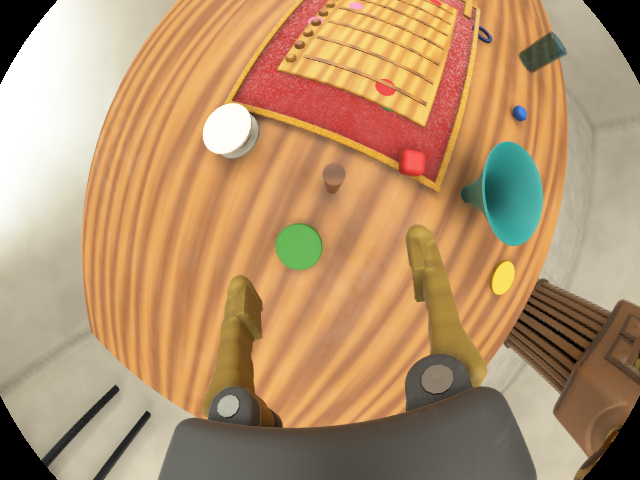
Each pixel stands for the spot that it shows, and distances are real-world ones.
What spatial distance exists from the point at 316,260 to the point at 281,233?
0.182 feet

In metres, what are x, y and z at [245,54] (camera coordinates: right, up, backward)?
(-0.116, 0.288, -0.230)

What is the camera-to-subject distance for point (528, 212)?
0.167 m

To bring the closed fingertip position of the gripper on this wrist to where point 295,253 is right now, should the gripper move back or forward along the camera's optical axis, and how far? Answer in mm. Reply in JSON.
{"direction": "forward", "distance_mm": 134}

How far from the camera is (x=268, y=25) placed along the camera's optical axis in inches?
8.58

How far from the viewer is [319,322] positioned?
0.292 metres

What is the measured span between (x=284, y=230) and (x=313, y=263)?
0.181 ft

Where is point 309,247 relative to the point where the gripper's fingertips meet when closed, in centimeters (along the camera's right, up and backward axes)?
(-1.8, 1.0, -13.2)

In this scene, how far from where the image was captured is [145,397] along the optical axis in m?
0.874

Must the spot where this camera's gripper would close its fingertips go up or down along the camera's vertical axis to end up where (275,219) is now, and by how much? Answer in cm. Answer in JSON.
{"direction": "up", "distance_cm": 4.6}

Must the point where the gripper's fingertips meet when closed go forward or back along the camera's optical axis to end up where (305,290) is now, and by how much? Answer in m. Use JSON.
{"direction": "forward", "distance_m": 0.151}

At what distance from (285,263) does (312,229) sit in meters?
0.056

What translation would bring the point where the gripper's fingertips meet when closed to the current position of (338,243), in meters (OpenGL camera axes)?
(0.018, 0.015, -0.138)

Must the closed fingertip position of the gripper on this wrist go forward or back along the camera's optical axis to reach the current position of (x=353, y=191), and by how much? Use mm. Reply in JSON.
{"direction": "forward", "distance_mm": 126}

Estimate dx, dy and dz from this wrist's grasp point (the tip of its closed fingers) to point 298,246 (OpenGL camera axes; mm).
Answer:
(-32, 11, -133)

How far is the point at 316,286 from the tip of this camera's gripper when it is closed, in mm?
155

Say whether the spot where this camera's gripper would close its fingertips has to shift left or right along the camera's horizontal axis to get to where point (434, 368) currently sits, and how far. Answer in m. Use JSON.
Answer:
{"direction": "right", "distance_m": 0.026}

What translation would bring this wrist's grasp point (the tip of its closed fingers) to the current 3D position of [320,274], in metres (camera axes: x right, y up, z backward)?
(-0.005, -0.026, -0.146)

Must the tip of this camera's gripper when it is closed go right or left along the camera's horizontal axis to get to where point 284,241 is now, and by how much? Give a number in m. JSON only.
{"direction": "left", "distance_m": 0.050}

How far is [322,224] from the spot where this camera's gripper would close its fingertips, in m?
0.140
